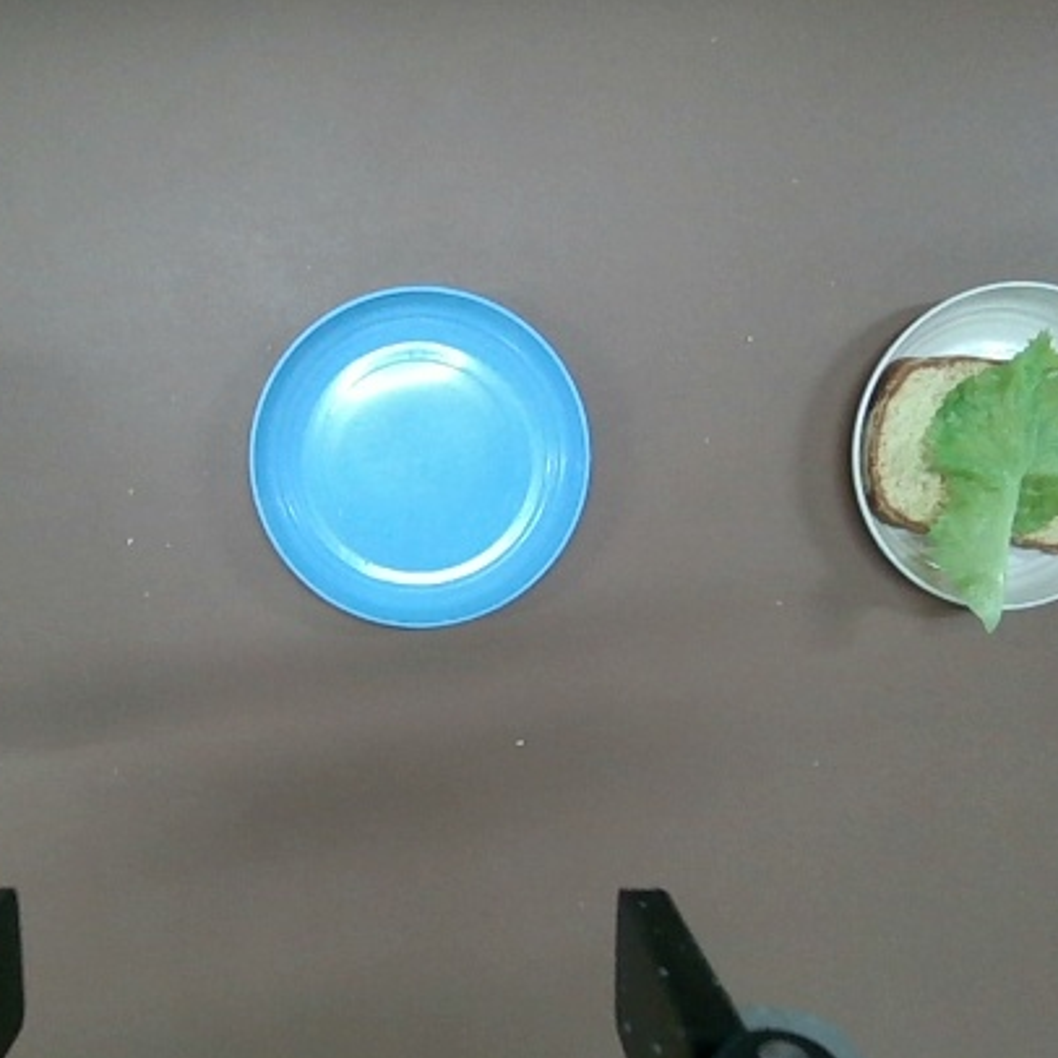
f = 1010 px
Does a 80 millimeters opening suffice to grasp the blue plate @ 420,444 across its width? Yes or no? No
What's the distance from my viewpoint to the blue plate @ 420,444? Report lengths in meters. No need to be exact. Around 0.60 meters
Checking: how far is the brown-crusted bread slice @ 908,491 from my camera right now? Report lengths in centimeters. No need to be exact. Around 61 centimeters
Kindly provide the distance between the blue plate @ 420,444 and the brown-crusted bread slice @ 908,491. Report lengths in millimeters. Around 296 millimeters
